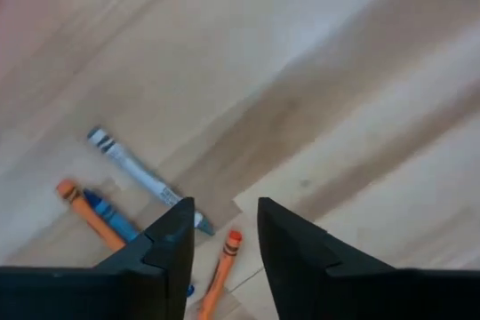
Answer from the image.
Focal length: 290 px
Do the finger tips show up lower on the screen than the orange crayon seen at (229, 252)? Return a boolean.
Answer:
false
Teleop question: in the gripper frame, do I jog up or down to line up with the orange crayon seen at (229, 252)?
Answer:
down
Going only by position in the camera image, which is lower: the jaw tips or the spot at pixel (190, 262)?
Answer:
the spot at pixel (190, 262)
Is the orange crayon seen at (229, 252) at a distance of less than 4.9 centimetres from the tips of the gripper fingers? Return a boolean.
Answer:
false
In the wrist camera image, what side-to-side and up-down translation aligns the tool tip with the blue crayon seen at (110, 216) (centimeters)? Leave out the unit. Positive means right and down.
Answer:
-6.5, +3.3
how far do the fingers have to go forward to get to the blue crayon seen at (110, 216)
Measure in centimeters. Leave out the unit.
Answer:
5.3
